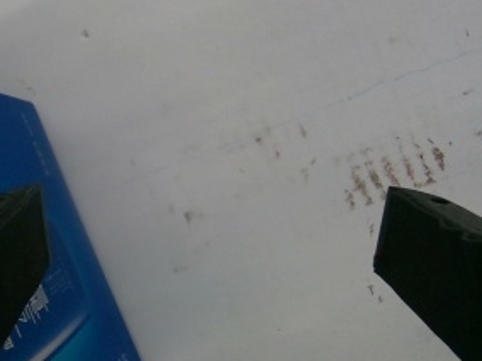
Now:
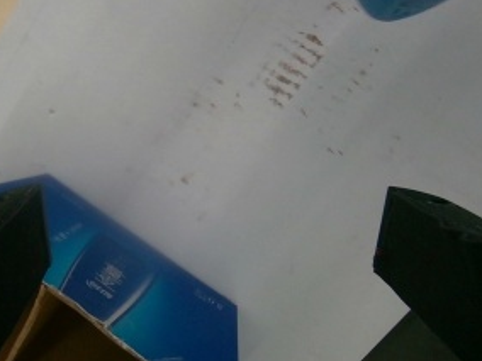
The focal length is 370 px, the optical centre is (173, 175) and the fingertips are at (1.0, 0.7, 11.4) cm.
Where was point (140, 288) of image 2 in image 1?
[63, 333]
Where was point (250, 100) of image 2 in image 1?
[322, 177]
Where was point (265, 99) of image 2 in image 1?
[341, 187]
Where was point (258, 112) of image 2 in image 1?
[323, 197]
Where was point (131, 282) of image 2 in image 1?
[57, 321]
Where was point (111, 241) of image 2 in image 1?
[57, 235]
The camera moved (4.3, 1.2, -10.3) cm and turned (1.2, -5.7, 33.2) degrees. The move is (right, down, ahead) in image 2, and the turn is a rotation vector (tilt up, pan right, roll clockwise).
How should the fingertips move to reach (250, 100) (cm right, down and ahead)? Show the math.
Match in image 1: (322, 177)
Lens distortion: small
With the camera's turn undone = (322, 177) rotated by (-1.2, 5.7, -33.2) degrees = (342, 89)
Disparity in x = 342 − 250 = 92 px
Pixels from centre = 342 − 173 = 169 px
Depth = (focal length × move right − pixels from centre × move ahead) / disparity = (370 × 4.3 − 169 × (-10.3)) / 92 = (1591 − (-1740.7)) / 92 = 3331.7 / 92 = 36.2 cm
Right of the camera = (x − centre x) × depth / focal length = (250 − 173) × 36.2 / 370 = 7.5 cm
Down from the camera = (y − centre y) × depth / focal length = (100 − 175) × 36.2 / 370 = -7.3 cm
From the fingertips = (right, down, depth) − fingertips = (7.5, -7.3, 36.2) − (1.0, 0.7, 11.4) = (6.5, -8.0, 24.8) cm
If I closed now, would that point be between the fingertips? no
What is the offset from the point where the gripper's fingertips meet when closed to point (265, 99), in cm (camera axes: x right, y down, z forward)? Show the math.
Match in image 1: (341, 187)
Lens distortion: small
With the camera's turn undone = (341, 187) rotated by (-1.2, 5.7, -33.2) degrees = (365, 86)
Disparity in x = 365 − 265 = 100 px
Pixels from centre = 365 − 173 = 192 px
Depth = (focal length × move right − pixels from centre × move ahead) / disparity = (370 × 4.3 − 192 × (-10.3)) / 100 = (1591 − (-1977.6)) / 100 = 3568.6 / 100 = 35.7 cm
Right of the camera = (x − centre x) × depth / focal length = (265 − 173) × 35.7 / 370 = 8.9 cm
Down from the camera = (y − centre y) × depth / focal length = (99 − 175) × 35.7 / 370 = -7.3 cm
From the fingertips = (right, down, depth) − fingertips = (8.9, -7.3, 35.7) − (1.0, 0.7, 11.4) = (7.9, -8.0, 24.3) cm
If I closed now, would that point be between the fingertips? no
